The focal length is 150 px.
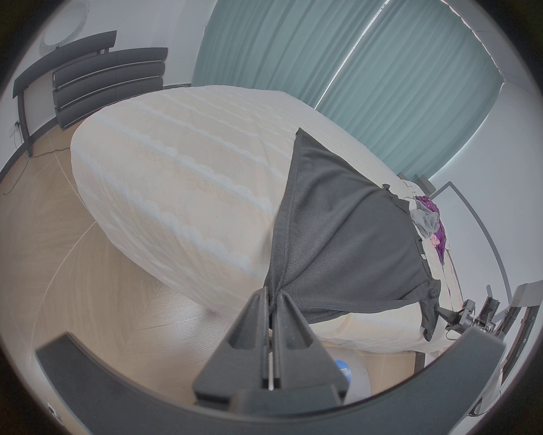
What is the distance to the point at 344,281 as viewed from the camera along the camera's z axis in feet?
0.52

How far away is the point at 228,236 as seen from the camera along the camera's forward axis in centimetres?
15.0

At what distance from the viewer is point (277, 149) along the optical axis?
0.931ft

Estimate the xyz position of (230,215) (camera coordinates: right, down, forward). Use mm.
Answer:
(-45, -3, 159)

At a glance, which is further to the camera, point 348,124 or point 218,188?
point 348,124

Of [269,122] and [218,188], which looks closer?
[218,188]

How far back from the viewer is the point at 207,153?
0.19 metres

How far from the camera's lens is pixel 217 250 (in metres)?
0.15

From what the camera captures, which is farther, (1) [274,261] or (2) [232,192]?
(2) [232,192]

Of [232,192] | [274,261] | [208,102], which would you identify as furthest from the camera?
[208,102]

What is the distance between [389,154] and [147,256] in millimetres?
2116

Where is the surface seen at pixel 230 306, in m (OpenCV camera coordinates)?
(-0.067, 0.147, 0.218)

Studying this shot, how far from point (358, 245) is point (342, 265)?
5.2 cm

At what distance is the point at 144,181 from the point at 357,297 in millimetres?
296

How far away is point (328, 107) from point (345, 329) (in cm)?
176.4

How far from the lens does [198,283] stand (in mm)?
194

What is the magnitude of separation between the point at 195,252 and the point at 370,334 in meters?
0.29

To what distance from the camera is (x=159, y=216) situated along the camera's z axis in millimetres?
139

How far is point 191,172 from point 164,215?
6.2 centimetres

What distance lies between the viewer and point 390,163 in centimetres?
141.6

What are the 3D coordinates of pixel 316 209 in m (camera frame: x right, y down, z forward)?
(0.064, -0.012, 0.205)

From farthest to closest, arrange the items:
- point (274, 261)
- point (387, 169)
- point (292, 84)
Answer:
point (292, 84)
point (387, 169)
point (274, 261)

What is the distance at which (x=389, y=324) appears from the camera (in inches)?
6.83
